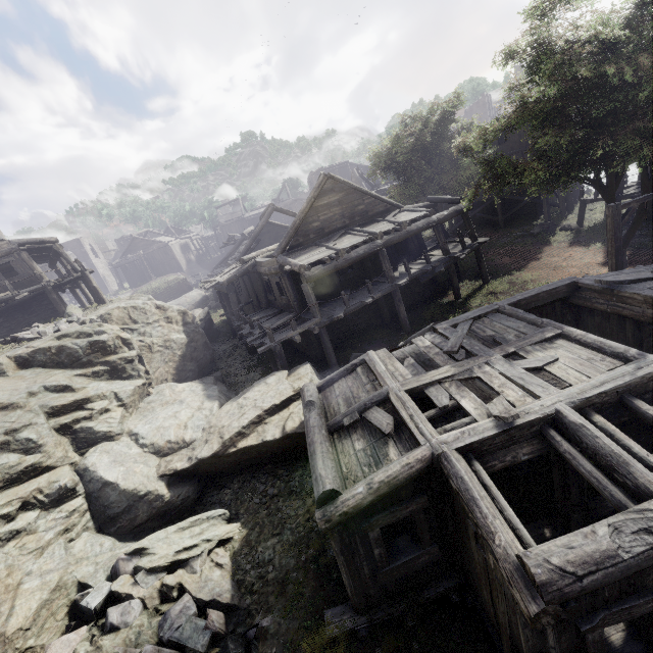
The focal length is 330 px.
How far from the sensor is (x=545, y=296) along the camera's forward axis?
10.3 m

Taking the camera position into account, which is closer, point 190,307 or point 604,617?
point 604,617

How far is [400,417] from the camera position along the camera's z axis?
715 cm

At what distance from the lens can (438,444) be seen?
5.89 metres

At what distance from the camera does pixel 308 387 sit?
32.1ft

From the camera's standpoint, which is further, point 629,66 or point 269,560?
point 629,66

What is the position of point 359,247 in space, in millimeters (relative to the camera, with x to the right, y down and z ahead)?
(1636, -3901, 16109)

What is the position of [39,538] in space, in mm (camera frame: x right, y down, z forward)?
(-7388, 5446, 8398)

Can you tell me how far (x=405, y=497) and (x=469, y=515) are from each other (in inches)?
53.0

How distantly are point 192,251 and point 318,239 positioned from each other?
50.6 metres

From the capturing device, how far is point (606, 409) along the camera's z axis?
5.94 m

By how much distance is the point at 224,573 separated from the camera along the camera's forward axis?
8258mm

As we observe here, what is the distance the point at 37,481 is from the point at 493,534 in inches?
452

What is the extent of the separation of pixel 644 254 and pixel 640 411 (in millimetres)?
17521

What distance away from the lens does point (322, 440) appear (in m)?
7.31

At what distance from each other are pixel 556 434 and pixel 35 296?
89.0 ft

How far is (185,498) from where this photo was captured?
1045 centimetres

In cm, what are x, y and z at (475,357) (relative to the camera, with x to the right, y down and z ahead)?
(371, 77, 809)

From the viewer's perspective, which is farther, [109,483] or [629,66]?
[629,66]

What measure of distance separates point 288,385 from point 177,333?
983 centimetres

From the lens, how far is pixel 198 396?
14508mm

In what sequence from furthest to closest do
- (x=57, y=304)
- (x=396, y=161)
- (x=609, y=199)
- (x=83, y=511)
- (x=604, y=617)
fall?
1. (x=396, y=161)
2. (x=57, y=304)
3. (x=609, y=199)
4. (x=83, y=511)
5. (x=604, y=617)

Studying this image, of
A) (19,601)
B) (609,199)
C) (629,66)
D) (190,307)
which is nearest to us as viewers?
(19,601)
